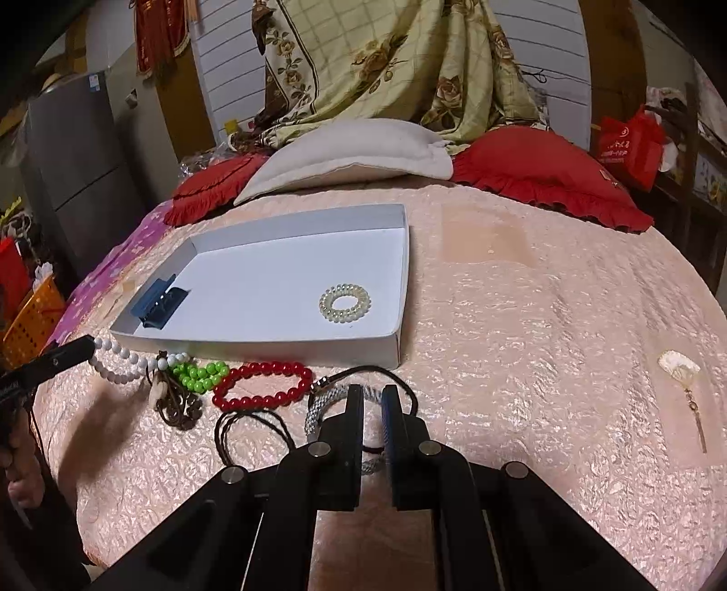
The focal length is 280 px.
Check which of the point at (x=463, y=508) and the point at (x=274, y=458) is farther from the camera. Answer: the point at (x=274, y=458)
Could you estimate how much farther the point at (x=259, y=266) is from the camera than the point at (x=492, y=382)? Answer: about 147 millimetres
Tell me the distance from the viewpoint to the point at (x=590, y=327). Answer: about 177 millimetres
